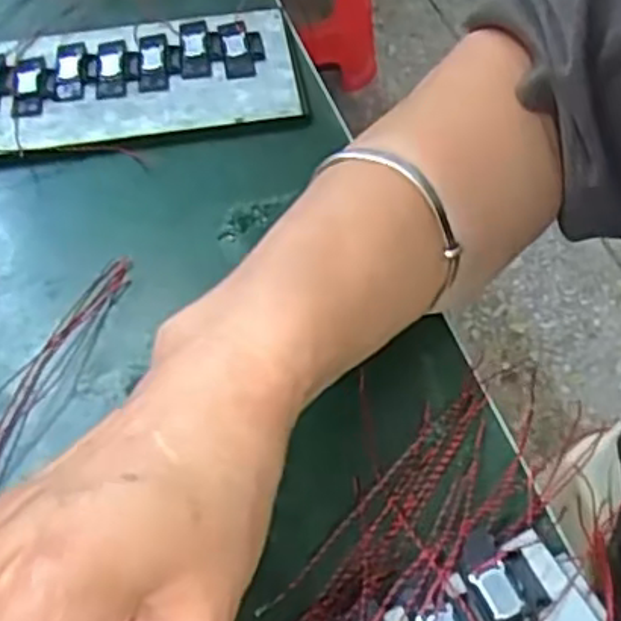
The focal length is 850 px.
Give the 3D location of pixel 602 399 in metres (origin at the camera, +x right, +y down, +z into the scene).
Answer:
(0.391, 0.119, 1.155)

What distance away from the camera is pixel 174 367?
0.23m

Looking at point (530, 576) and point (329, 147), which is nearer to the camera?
point (530, 576)

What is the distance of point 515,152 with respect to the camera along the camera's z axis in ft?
1.07

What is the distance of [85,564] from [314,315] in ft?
0.32

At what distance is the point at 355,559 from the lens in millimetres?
284

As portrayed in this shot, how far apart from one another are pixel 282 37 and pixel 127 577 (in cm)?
31.3

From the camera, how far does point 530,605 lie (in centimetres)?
25.8

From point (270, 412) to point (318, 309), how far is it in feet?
0.13

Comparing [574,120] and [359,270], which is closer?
[359,270]

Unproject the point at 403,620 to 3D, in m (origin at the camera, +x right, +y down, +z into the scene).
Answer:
(0.028, 0.093, 0.256)

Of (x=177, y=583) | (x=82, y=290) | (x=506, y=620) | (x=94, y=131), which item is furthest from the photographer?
(x=94, y=131)

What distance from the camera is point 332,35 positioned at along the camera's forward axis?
146.7 centimetres

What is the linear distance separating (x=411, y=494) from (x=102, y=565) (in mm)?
140

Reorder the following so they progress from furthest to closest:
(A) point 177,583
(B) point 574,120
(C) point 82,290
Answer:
1. (C) point 82,290
2. (B) point 574,120
3. (A) point 177,583

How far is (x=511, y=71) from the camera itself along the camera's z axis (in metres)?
0.33

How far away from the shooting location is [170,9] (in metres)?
0.45

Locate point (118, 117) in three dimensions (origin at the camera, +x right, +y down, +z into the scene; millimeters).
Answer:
(-90, -91, 398)

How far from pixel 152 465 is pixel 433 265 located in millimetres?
136

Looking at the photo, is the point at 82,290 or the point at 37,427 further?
the point at 82,290

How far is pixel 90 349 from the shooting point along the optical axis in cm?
33.1

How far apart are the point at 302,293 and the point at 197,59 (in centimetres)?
21.1

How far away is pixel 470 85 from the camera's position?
324mm
